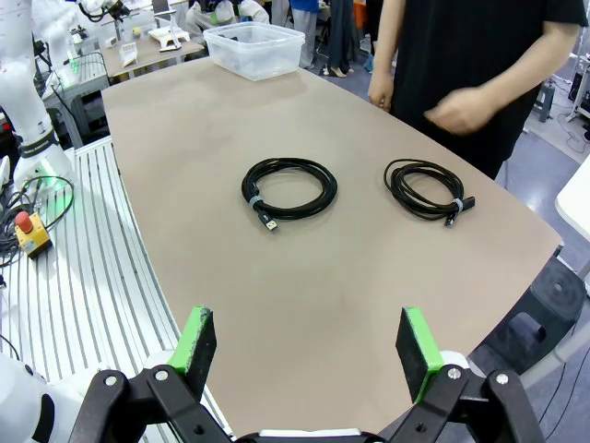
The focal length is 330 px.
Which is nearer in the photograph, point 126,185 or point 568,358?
point 126,185

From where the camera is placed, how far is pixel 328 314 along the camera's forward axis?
1.260 ft

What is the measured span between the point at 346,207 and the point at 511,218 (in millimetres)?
297

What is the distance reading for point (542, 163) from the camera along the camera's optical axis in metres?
2.152

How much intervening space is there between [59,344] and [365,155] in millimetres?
683

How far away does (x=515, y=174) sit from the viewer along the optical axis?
2036 mm

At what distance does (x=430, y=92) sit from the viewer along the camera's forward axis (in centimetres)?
70.6

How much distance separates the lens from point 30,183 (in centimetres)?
73.7

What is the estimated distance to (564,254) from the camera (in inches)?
59.97

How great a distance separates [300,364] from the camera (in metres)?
0.341

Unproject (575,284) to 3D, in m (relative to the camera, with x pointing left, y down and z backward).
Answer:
(-1.042, 0.204, -0.916)

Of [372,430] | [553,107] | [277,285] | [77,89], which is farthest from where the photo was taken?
[553,107]

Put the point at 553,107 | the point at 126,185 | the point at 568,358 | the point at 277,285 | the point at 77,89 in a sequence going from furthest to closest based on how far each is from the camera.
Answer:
1. the point at 553,107
2. the point at 77,89
3. the point at 568,358
4. the point at 126,185
5. the point at 277,285

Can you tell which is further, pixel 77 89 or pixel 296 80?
pixel 77 89

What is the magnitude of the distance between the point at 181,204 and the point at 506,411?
0.520 metres

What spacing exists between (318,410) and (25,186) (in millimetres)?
943

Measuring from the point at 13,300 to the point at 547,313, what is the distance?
59.81 inches

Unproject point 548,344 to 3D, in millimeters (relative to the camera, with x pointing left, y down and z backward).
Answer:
(-918, 418, -915)

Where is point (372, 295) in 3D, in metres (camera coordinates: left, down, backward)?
(-0.095, 0.082, -0.401)

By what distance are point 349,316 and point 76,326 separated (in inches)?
19.65

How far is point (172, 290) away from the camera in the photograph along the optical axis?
40.5 centimetres

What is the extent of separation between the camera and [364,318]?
0.378 m

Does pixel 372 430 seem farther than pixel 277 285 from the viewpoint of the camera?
No
